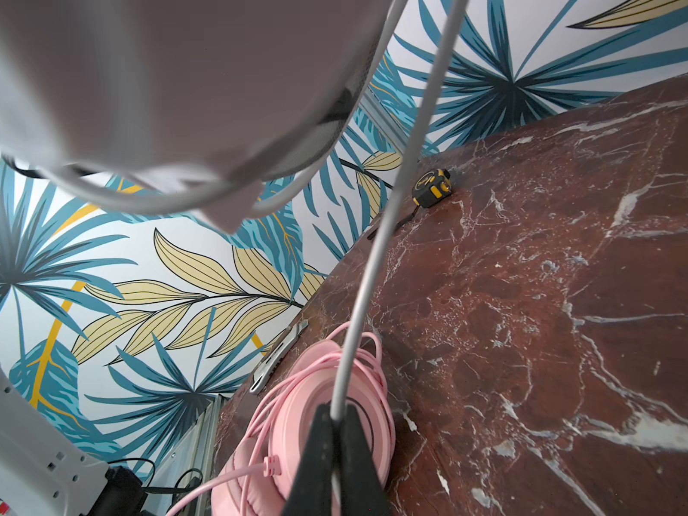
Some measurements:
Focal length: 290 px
Input: If I'm looking through this camera, how far away is the surface at x=99, y=328? Roughly is fine. Tell me briefly.
Output: About 59 cm.
Input: Give me the range from the camera to the surface at x=573, y=231. Roughly is fine. Tell me briefly.
Output: The camera is 26 cm from the surface at x=573, y=231.
Input: Please tell me the depth of the surface at x=285, y=312 as seen from the camera. Roughly is fine. Tell me briefly.
Output: It's roughly 71 cm from the lens.
Input: Please report the distance between the lens and the surface at x=310, y=400. Roughly is fine. Tell me briefly.
Output: Around 22 cm.
